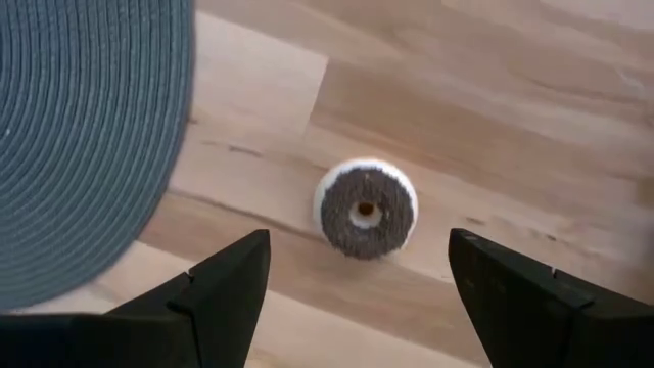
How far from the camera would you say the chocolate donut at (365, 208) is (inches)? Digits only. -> 6.4
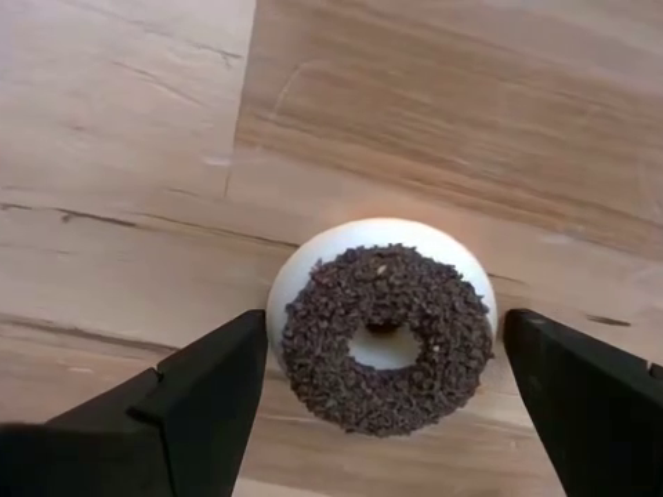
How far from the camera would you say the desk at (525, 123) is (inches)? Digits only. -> 3.4
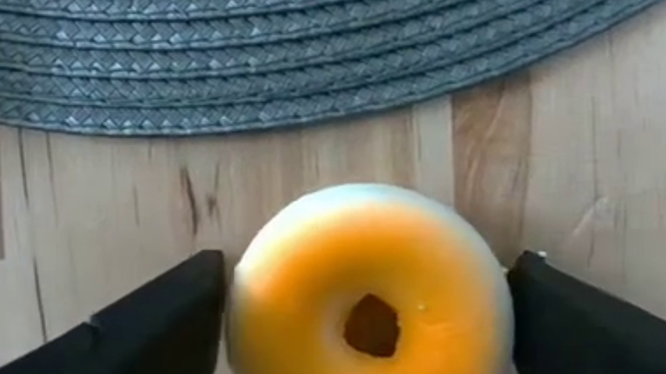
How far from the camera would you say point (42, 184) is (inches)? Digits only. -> 4.3
